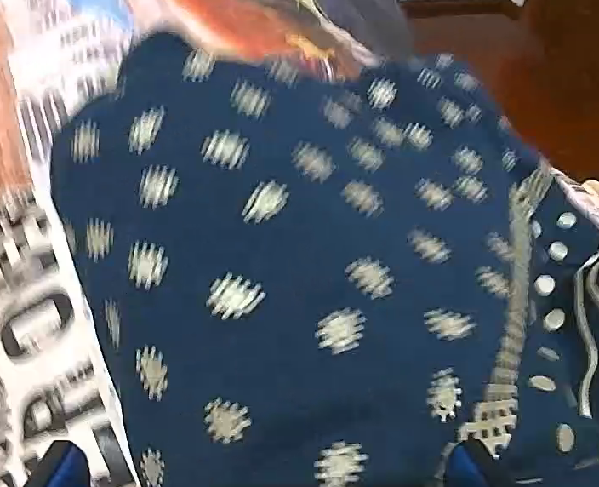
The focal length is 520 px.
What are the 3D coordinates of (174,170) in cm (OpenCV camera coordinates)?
(-3.4, -2.0, 14.0)

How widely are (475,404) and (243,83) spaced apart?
4.50 inches

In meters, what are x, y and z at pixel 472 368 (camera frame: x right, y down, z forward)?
(0.042, 0.029, 0.118)

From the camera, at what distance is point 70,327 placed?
8.59 inches

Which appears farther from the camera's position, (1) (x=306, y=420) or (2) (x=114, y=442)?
(2) (x=114, y=442)

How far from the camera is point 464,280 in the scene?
0.137 m

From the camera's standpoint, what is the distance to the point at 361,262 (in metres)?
0.128

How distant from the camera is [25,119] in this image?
30.5 cm

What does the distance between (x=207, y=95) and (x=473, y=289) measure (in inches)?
3.76

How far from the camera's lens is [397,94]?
0.645 ft

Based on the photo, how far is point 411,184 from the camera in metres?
0.159

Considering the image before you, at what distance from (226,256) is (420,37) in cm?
174.3

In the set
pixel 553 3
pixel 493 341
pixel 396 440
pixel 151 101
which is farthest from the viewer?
pixel 553 3

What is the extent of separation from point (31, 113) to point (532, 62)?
1801 millimetres

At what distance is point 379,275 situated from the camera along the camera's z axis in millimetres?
127

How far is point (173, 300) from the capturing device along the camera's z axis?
0.127 metres

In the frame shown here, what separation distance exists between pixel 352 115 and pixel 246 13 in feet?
1.211

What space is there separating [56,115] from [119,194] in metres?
0.212

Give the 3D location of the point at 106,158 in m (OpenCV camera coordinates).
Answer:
(-0.058, -0.027, 0.150)

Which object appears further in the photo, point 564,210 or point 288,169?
point 564,210

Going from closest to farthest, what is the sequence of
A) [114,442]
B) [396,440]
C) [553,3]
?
[396,440] < [114,442] < [553,3]

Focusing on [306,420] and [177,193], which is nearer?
[306,420]

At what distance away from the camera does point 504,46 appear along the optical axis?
173.2cm
